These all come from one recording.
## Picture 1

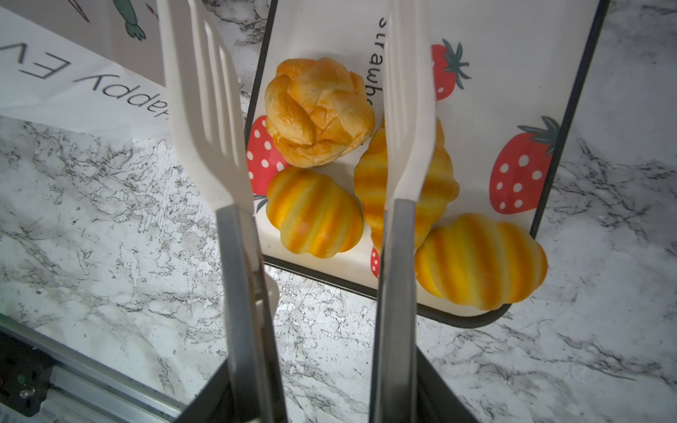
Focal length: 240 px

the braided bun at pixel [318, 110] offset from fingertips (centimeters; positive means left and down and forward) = (0.5, -6.5, 13.7)
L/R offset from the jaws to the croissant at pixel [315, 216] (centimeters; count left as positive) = 0.8
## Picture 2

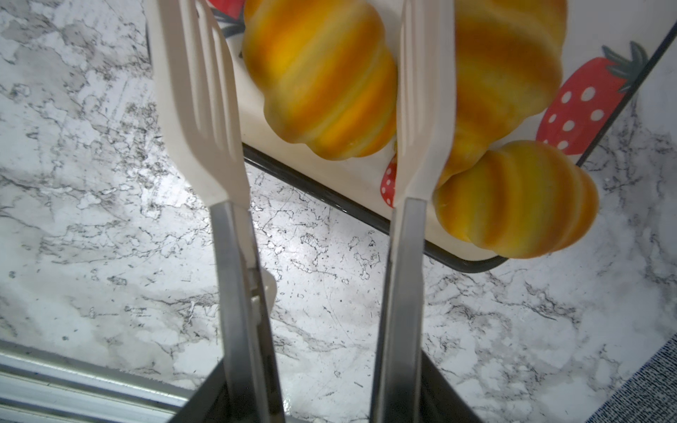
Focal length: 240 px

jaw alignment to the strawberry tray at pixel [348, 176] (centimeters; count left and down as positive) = (-1.5, -3.3)
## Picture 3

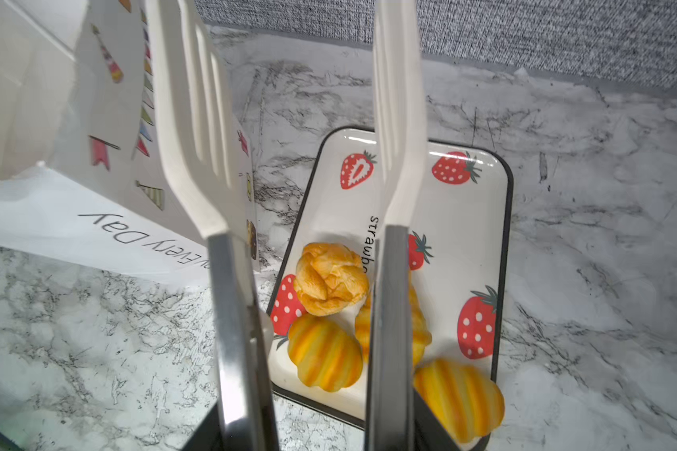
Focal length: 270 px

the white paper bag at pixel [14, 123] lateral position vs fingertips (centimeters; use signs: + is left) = 24.0
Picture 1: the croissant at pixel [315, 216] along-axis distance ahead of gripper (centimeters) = 9.9
